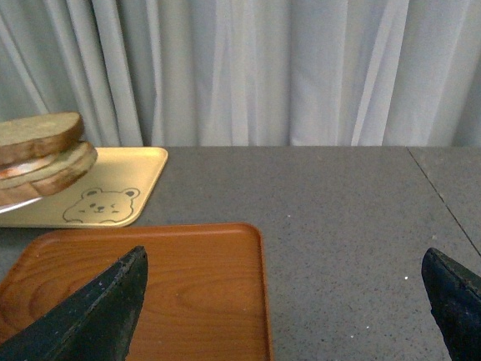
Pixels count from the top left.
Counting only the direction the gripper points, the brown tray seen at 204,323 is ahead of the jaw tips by 150 millimeters.
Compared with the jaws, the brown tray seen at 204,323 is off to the left.
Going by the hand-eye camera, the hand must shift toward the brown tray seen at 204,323 down.
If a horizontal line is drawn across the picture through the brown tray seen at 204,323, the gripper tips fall above it.
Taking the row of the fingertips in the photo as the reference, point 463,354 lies below it.
